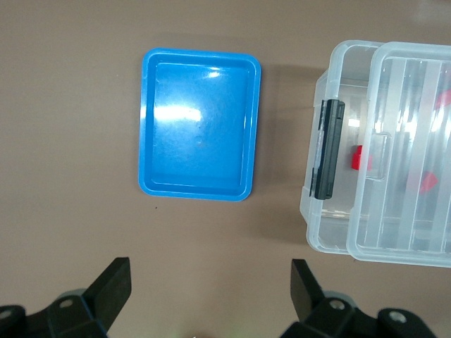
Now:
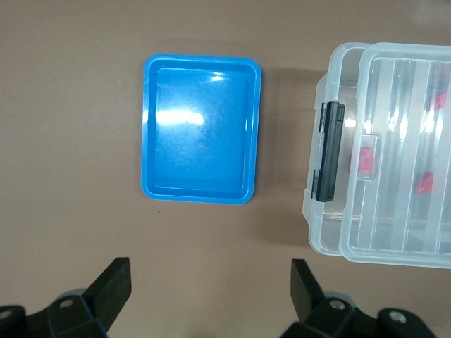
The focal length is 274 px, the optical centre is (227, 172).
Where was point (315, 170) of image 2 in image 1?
[314, 168]
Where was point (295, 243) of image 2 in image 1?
[293, 241]
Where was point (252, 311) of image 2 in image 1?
[248, 308]
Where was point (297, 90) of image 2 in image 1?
[297, 87]
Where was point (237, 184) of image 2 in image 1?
[235, 180]
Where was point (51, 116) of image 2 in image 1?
[46, 110]
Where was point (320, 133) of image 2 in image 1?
[319, 131]
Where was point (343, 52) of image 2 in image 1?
[344, 50]
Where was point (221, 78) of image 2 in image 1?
[220, 74]
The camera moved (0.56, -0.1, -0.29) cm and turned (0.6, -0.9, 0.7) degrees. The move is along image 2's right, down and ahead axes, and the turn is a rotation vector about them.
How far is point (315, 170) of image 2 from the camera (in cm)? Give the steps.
Same point in image 1: (314, 168)
Lens distortion: small
With the camera's turn undone = (314, 168) rotated by (-0.6, 0.9, -0.7) degrees = (319, 170)
Parallax in x = 319 - 315 = 4 px, too small to triangulate
Depth ~ 49.9 cm
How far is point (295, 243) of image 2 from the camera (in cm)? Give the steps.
Same point in image 1: (293, 241)
Lens distortion: small
With the camera's turn undone = (293, 241) rotated by (-0.6, 0.9, -0.7) degrees = (299, 243)
Parallax in x = 299 - 295 = 4 px, too small to triangulate
Depth ~ 68.2 cm
